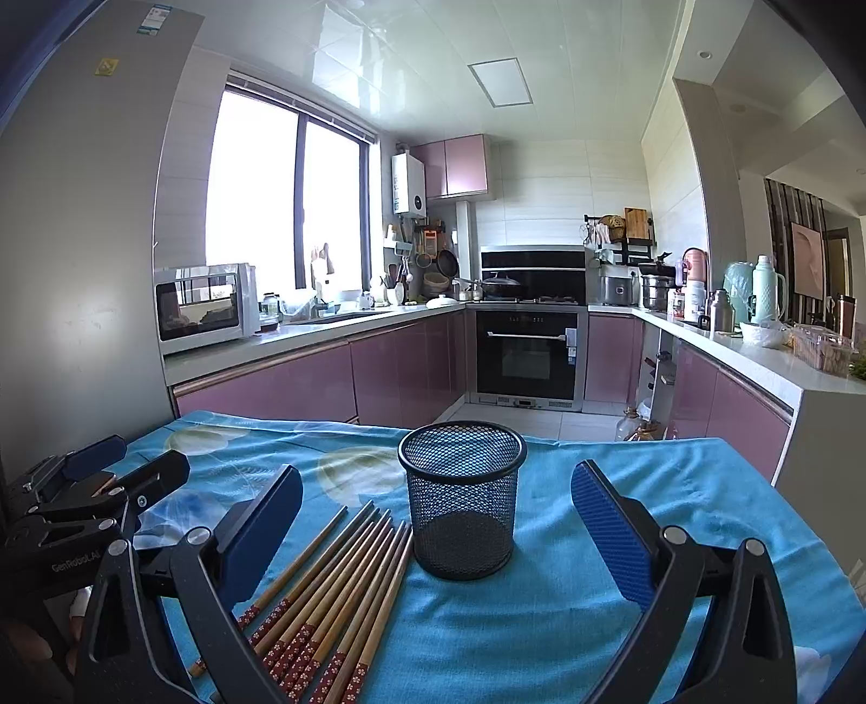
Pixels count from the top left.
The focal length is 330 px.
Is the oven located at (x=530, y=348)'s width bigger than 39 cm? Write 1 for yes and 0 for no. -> 1
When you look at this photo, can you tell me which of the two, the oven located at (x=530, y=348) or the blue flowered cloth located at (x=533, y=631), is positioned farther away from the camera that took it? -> oven
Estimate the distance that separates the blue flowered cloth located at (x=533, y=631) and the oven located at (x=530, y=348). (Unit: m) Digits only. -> 2.298
